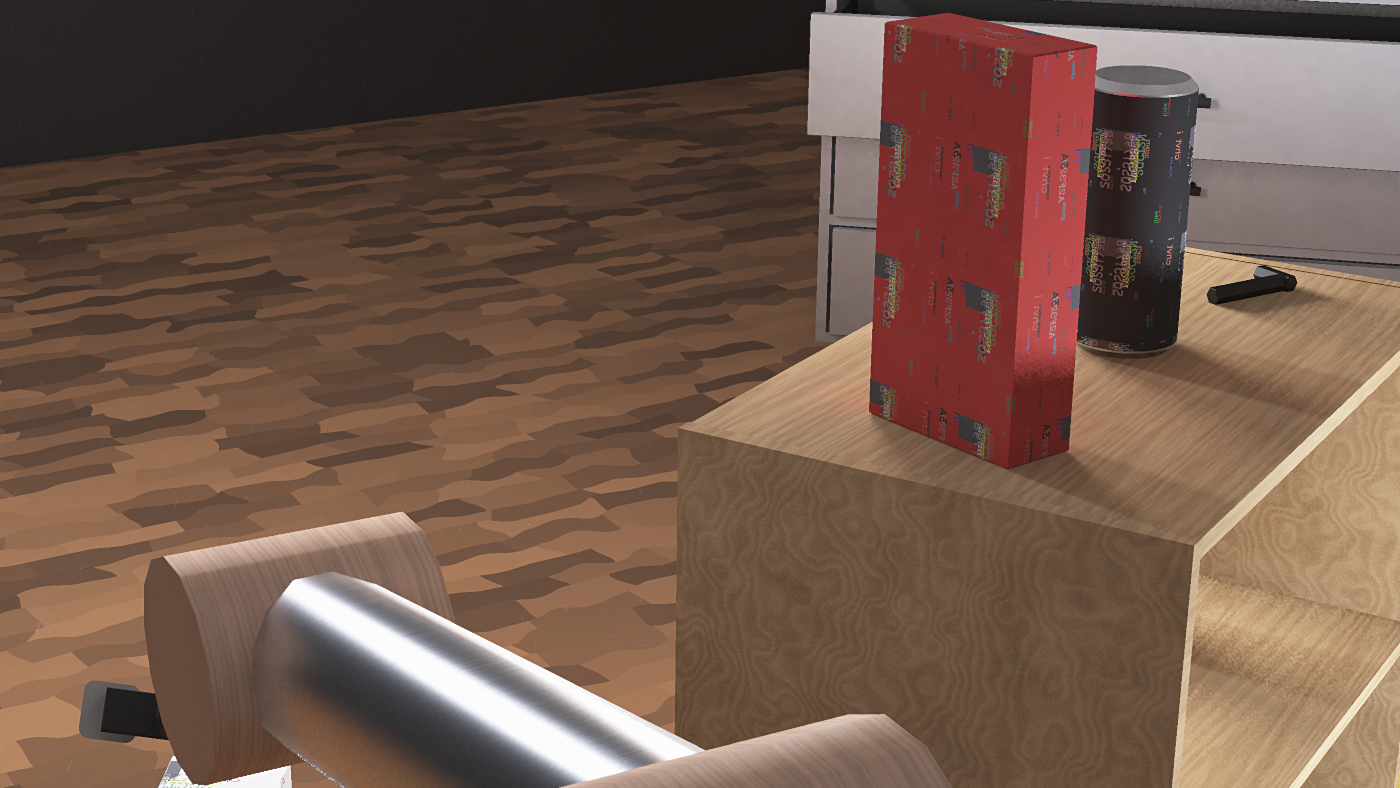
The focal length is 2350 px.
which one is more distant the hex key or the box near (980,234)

The hex key

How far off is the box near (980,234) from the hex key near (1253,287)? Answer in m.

0.30 m

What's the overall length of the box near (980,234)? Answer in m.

0.18 m

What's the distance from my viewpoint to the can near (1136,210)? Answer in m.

1.11 m

